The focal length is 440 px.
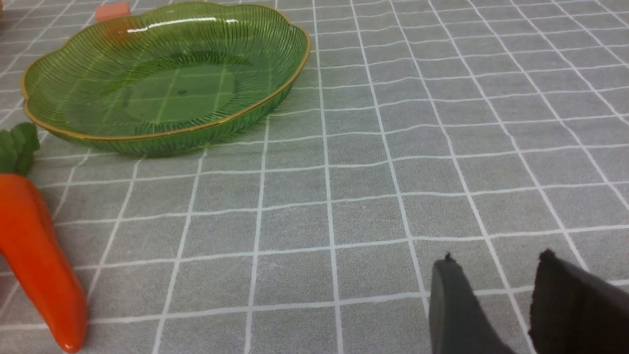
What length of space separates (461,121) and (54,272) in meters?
0.31

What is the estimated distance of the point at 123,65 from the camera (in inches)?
17.80

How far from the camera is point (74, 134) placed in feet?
1.07

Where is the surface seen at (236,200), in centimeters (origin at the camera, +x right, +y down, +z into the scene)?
(-6.3, 1.1, 31.7)

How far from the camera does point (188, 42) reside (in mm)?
476

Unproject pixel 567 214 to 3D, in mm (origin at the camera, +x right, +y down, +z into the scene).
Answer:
(154, 19, 284)

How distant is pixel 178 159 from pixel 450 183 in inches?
8.28

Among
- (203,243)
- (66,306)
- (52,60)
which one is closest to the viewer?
(66,306)

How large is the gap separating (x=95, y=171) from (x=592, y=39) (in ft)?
1.58

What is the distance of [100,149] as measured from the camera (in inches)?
13.54

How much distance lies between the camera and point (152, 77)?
451mm

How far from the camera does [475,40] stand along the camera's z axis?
1.551 feet

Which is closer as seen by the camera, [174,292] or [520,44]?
[174,292]

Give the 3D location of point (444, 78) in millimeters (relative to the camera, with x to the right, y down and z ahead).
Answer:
(114, -101, 421)

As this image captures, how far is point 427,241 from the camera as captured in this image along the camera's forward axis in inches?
10.87

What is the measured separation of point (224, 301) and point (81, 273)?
9.7 centimetres

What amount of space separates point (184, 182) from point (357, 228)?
0.454 feet

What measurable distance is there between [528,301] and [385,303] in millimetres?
76

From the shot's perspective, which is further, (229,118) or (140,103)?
(140,103)

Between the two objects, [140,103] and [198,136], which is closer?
[198,136]

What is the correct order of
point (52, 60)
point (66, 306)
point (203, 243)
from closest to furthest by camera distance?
point (66, 306), point (203, 243), point (52, 60)

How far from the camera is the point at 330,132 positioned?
1.213ft

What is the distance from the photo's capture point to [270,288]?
0.26 metres
